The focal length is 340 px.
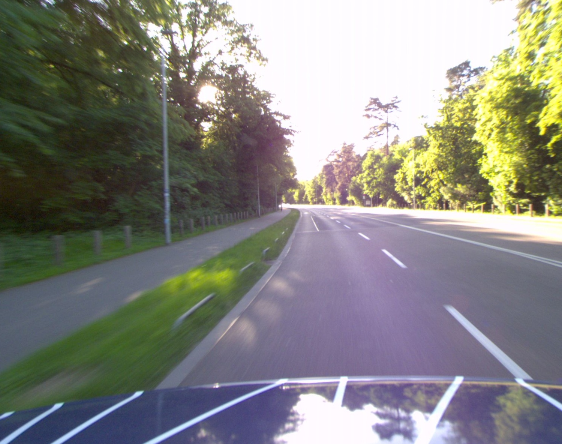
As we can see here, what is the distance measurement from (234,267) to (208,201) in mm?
22734

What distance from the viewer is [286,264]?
976 centimetres

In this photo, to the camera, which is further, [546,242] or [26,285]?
[546,242]

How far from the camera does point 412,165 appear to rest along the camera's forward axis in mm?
47063

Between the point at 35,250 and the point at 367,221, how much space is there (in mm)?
20049

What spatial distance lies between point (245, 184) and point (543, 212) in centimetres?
2865

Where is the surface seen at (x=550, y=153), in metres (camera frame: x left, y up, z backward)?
(-19.41, 4.86, -21.17)

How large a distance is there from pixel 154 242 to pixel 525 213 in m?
26.3

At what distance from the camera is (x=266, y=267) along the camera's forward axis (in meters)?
9.50

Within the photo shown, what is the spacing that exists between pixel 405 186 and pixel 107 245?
44997mm

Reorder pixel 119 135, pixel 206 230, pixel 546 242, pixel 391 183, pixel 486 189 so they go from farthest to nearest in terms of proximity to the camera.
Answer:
pixel 391 183
pixel 486 189
pixel 206 230
pixel 119 135
pixel 546 242

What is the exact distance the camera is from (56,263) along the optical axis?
9718 millimetres

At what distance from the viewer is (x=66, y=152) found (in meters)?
16.6

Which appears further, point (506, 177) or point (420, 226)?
point (506, 177)

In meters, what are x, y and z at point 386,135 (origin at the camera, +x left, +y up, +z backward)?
(-24.03, 19.48, -73.00)

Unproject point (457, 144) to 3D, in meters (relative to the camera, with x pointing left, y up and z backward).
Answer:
(-21.23, 9.21, -37.28)

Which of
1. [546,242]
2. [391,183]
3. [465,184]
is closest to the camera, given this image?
[546,242]

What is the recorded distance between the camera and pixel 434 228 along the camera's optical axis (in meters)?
17.2

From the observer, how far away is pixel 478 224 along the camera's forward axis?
1764cm

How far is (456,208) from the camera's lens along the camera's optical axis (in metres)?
34.8

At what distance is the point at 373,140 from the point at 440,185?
4095 centimetres

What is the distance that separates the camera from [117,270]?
10.2 meters
